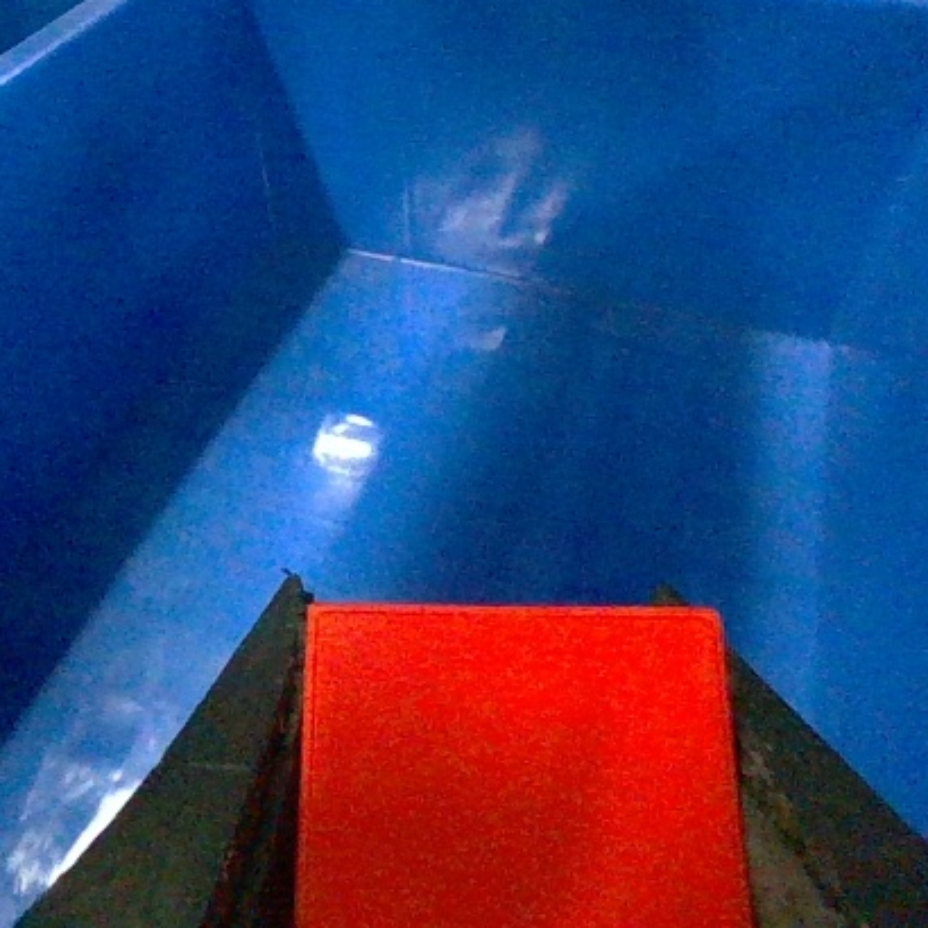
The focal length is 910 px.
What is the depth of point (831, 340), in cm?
44.8
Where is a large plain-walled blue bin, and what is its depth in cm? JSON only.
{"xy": [385, 270], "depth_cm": 50.6}
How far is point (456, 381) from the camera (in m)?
0.446
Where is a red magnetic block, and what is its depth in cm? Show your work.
Pixel: (517, 763)
Edge pixels: (302, 766), (734, 766)
Span in the image = 734 - 302 = 432 px
Actual span: about 3.5 cm
Depth = focal length * actual span / span in the image = 910 * 3.5 / 432 = 7.4 cm
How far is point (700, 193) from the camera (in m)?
0.424
